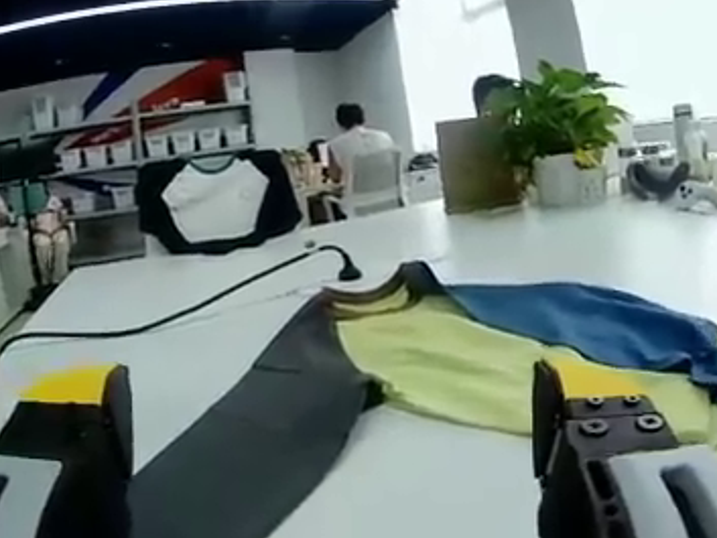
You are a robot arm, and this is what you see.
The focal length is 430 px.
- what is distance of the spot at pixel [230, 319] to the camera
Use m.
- About 0.556 metres.
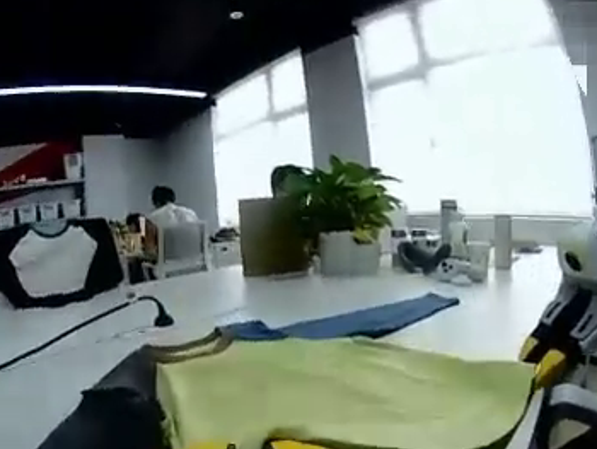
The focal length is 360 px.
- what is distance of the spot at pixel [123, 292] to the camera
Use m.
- About 0.984 metres.
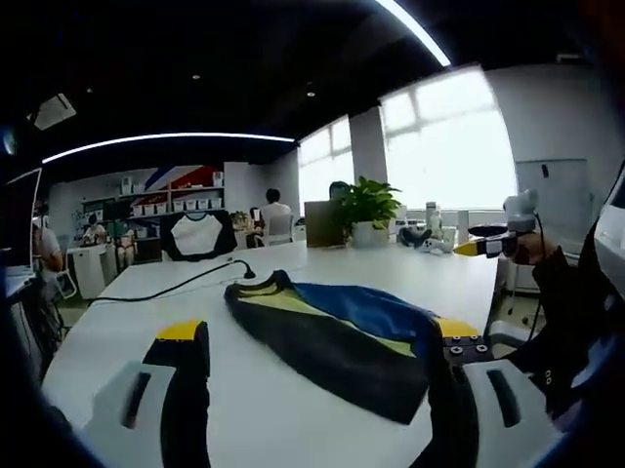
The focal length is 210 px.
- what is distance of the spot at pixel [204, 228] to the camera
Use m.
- About 1.101 metres.
